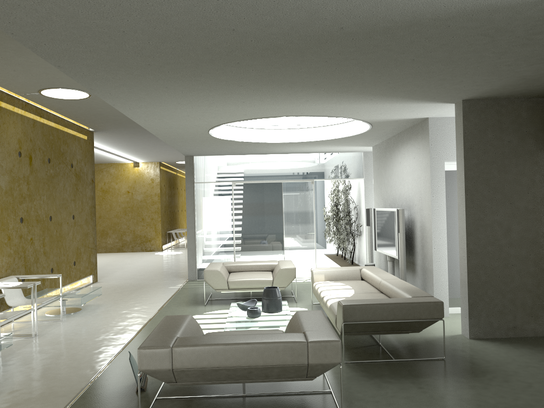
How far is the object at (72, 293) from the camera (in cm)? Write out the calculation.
Edge pixels: (64, 294), (79, 290)
Real size ~ 24.8 cm
Size in pixels = sqrt((79 - 64)**2 + (294 - 290)**2) = 16 px
Focal length ~ 470 px
Depth = focal length * real size / size in pixels = 470 * 24.8 / 16 = 728.5 cm
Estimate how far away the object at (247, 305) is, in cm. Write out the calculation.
Edge pixels: (237, 306), (257, 301)
Real size ~ 26.3 cm
Size in pixels = sqrt((257 - 237)**2 + (306 - 301)**2) = 21 px
Depth = focal length * real size / size in pixels = 470 * 26.3 / 21 = 588.6 cm
